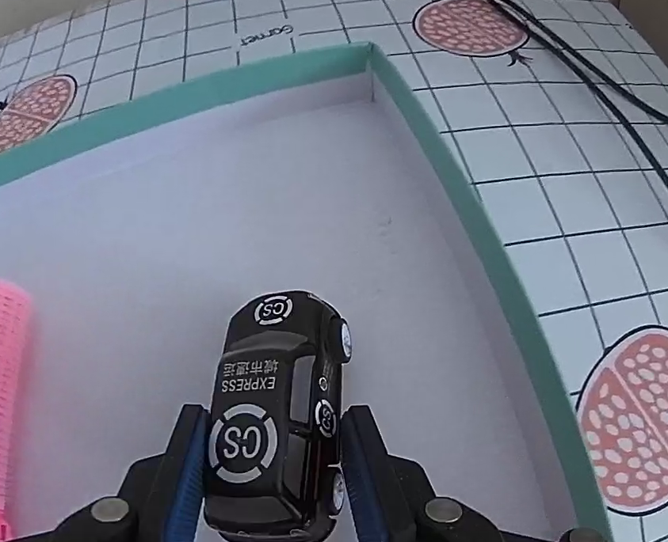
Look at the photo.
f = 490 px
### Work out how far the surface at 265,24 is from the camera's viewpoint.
25.1 cm

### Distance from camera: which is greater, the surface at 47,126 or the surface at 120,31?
the surface at 120,31

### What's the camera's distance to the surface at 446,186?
16.3 cm

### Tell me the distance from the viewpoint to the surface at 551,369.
12.1 cm

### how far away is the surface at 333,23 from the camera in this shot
24.7 cm

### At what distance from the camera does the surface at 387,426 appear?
14.3 cm

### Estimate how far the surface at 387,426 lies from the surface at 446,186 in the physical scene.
8.1 cm

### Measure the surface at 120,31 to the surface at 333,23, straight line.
13.8 cm

